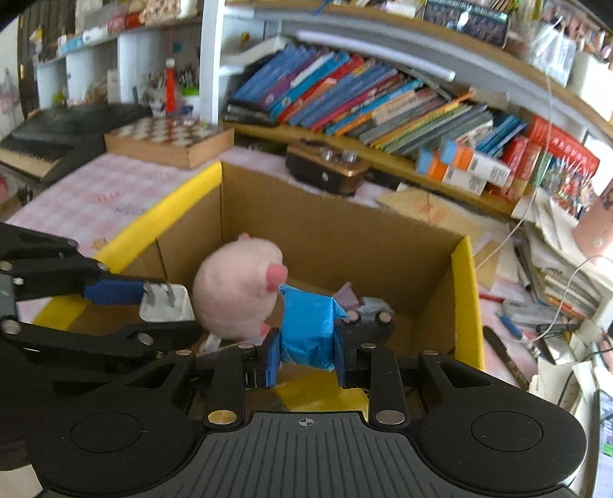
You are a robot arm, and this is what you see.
Input: Is the spot at pixel (161, 303) or the spot at pixel (550, 224) the nearer one?
Output: the spot at pixel (161, 303)
Input: Under 300 millimeters from the camera, the spot at pixel (192, 319)? Return a boolean.
Output: true
Input: depth of the spot at pixel (292, 290)
Use millimeters.
Output: 149 millimeters
Input: Work out how far the spot at pixel (377, 72) is from the camera's viewpoint. Use millimeters.
Output: 460 millimeters
Input: Determine whether the spot at pixel (66, 192) is positioned at a distance of less than 800 millimeters from the camera. Return a boolean.
Output: true
Input: Find the distance between the spot at pixel (204, 176) and the camera. Use millimeters.
Output: 233 millimeters
